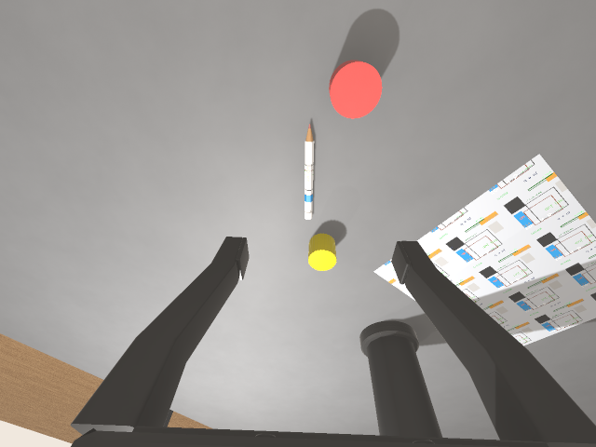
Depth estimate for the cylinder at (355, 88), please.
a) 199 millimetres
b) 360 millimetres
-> a
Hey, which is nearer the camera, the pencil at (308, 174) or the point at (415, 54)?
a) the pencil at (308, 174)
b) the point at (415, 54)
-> b
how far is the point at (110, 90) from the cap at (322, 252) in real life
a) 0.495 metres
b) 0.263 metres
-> b
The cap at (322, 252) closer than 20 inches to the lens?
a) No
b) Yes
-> b
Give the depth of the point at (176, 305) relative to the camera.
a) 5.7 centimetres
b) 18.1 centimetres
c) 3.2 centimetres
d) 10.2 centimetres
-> d
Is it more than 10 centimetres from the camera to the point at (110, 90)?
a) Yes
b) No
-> a
